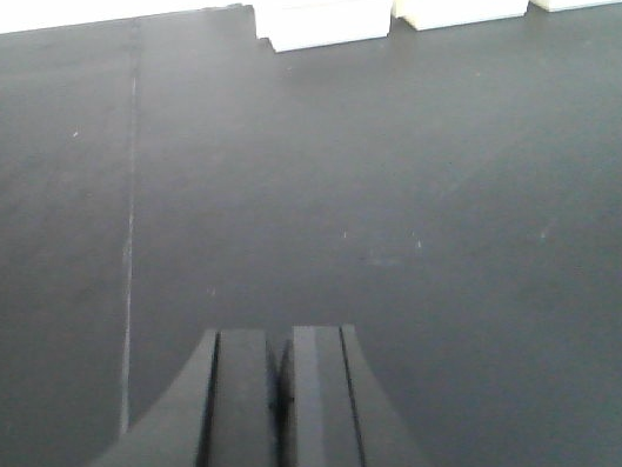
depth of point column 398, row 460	7.8 centimeters.
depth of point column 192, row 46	65.5 centimeters.
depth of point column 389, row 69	56.9 centimeters.
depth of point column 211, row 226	38.3 centimeters.
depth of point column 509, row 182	40.7 centimeters.
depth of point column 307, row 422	8.7 centimeters.
